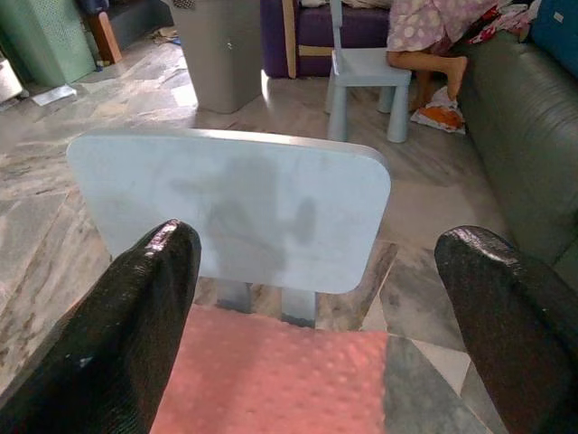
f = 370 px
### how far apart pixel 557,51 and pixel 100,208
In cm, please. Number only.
117.1

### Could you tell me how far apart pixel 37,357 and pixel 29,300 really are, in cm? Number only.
126.4

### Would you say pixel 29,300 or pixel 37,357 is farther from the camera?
pixel 29,300

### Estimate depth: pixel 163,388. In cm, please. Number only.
7.7

